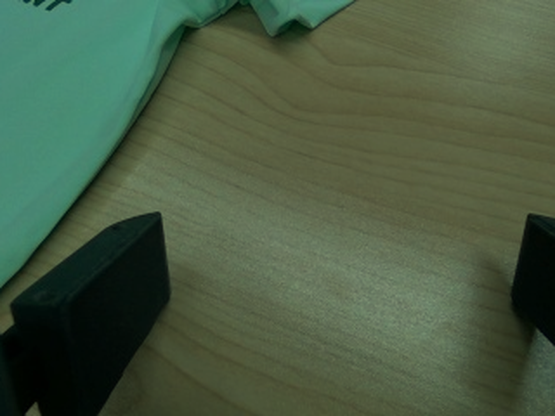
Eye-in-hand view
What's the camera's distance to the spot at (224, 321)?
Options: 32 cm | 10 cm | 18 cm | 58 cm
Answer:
10 cm
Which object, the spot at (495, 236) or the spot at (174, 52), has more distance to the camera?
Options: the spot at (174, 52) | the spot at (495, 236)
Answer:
the spot at (174, 52)
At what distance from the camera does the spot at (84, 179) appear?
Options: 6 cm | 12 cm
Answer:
12 cm
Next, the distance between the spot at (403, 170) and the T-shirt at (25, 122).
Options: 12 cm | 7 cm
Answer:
12 cm
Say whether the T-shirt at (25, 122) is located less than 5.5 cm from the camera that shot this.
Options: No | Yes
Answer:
No
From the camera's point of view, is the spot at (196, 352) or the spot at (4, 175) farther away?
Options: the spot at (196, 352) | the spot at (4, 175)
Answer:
the spot at (4, 175)
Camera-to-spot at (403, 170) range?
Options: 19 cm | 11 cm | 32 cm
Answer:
11 cm
